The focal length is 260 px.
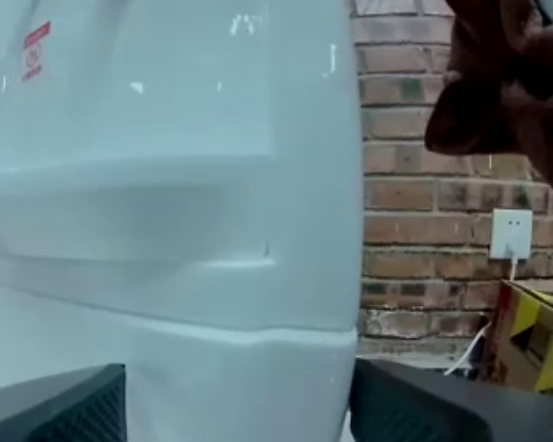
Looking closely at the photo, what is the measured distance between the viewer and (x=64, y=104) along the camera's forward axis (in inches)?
4.85

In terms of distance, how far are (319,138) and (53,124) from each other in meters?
0.160

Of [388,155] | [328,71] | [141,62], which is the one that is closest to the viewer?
[328,71]

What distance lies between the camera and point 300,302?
0.244ft

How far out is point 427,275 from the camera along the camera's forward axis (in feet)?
1.499

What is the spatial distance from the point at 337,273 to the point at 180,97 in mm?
86

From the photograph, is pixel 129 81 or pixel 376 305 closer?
pixel 129 81

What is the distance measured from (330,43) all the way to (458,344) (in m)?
0.588

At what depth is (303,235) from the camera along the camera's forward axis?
0.075 metres

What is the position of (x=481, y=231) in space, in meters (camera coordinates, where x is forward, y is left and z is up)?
(0.429, -0.371, -0.015)

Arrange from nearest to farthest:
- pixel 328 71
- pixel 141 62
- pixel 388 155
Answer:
pixel 328 71 < pixel 141 62 < pixel 388 155

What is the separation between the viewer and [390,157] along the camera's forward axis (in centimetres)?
45.2

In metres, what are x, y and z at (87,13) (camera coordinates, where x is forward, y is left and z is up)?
(0.118, 0.115, 0.136)

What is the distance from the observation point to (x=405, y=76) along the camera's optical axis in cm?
43.0

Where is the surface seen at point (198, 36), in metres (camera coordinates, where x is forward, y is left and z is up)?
(0.094, 0.030, 0.077)

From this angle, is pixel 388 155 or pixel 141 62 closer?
pixel 141 62

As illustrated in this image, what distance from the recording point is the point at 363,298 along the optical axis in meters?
0.484

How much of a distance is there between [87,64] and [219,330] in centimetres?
16.4

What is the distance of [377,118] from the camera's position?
1.473 feet

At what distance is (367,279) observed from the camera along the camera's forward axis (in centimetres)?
48.1

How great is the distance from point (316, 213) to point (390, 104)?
1.515 feet

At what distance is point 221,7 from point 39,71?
5.78 inches

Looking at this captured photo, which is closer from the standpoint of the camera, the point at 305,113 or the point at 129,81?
the point at 305,113
